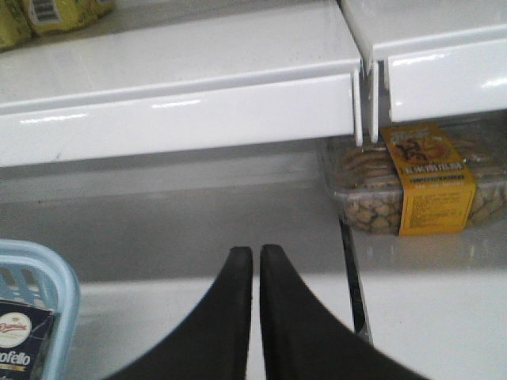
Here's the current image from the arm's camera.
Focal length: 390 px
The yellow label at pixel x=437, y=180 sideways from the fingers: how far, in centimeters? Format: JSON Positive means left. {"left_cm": -20.3}
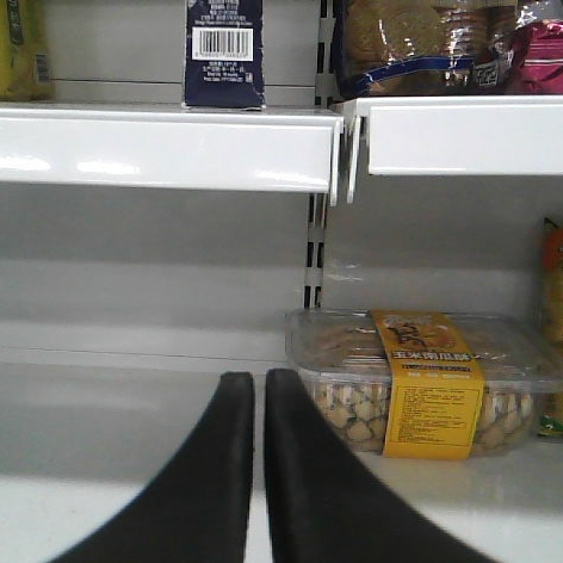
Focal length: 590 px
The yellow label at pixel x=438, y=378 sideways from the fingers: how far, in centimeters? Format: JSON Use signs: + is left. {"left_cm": -14.9}
